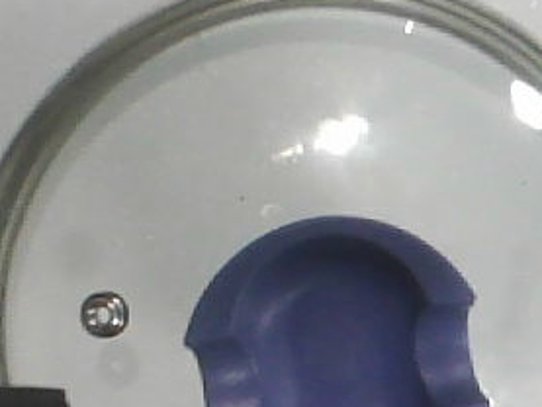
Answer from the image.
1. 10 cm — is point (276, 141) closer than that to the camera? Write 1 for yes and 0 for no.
0
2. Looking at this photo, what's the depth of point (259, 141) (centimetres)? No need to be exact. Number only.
24
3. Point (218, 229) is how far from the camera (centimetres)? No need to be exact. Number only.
24
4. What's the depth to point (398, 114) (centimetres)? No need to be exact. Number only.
24
